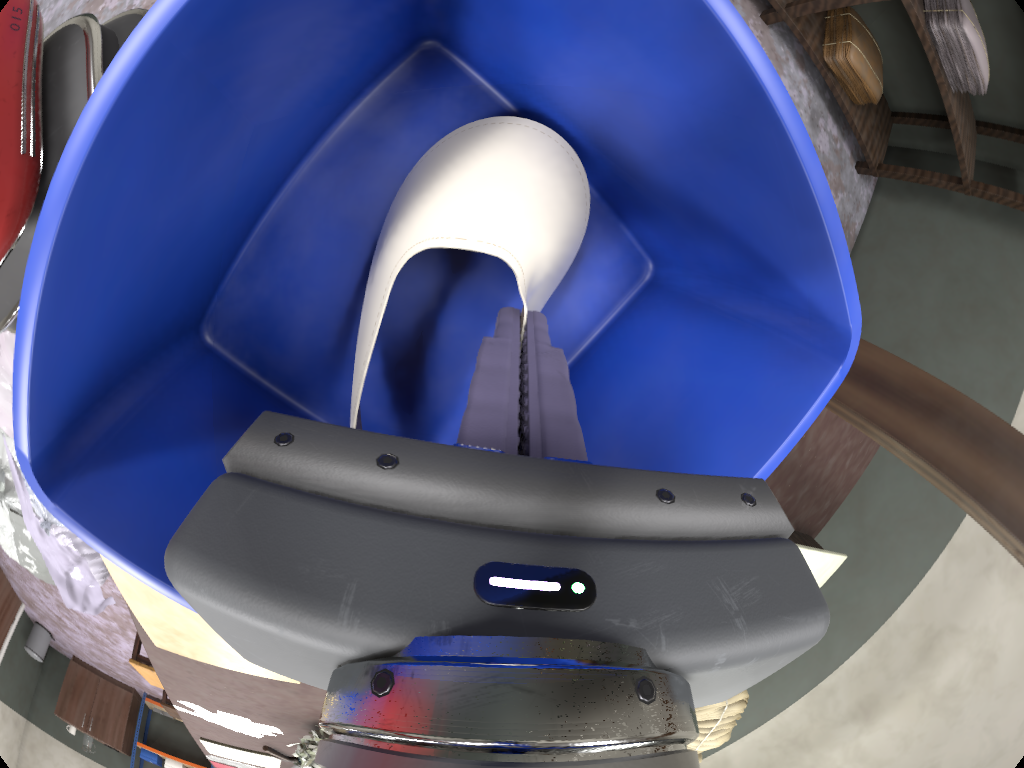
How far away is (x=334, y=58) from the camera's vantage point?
0.415 ft

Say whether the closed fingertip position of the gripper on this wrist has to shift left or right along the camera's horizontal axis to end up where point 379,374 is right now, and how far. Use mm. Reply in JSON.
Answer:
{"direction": "left", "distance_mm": 110}

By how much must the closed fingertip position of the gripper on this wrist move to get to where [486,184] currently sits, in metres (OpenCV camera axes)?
(-0.018, -0.080, -0.016)

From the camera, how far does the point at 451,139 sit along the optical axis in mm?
211

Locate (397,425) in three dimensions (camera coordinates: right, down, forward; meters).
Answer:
(-0.098, 0.035, 0.315)

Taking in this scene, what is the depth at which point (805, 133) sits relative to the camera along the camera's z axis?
0.09 metres

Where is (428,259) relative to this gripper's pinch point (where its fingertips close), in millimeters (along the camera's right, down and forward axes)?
(-65, -61, 58)

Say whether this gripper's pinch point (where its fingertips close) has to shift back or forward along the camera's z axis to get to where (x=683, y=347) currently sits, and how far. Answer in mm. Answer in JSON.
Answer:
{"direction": "forward", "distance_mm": 35}

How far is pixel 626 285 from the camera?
1.024 feet

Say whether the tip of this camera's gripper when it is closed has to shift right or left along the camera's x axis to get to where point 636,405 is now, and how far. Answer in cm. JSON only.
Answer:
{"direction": "right", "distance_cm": 7.9}

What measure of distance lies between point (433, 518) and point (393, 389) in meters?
0.25

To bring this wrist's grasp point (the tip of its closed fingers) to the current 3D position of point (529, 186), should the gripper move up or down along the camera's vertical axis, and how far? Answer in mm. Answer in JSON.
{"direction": "up", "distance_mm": 80}

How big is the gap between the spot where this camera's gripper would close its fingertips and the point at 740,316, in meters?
0.15

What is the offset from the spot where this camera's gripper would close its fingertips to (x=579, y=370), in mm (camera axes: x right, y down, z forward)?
(52, 18, 110)

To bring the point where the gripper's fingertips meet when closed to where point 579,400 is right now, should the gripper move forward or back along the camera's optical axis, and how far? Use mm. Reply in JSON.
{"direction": "forward", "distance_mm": 88}

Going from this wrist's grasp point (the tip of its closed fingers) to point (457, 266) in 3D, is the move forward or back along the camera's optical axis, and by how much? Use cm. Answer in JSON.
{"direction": "forward", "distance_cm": 6.5}

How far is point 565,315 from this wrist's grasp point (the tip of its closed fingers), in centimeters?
11.5

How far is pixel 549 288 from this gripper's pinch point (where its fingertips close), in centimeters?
4.5

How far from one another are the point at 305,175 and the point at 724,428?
0.31 meters

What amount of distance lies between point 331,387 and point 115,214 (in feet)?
0.74
